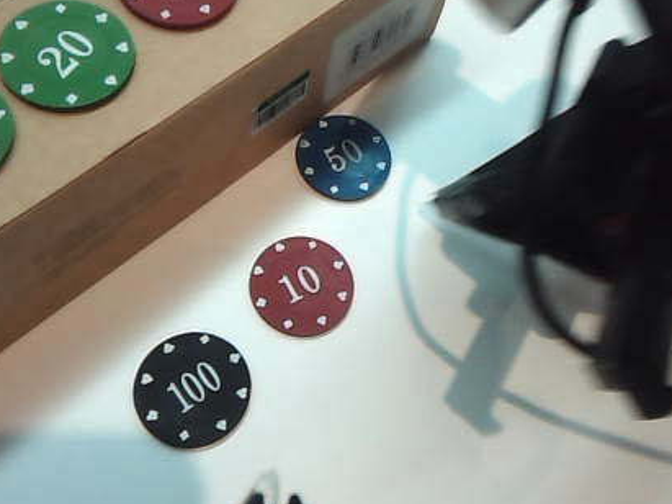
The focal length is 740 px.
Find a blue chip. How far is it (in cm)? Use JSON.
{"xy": [342, 156], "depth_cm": 29.5}
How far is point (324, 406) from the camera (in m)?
0.255
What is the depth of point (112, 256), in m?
0.253
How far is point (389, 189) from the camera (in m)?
0.295
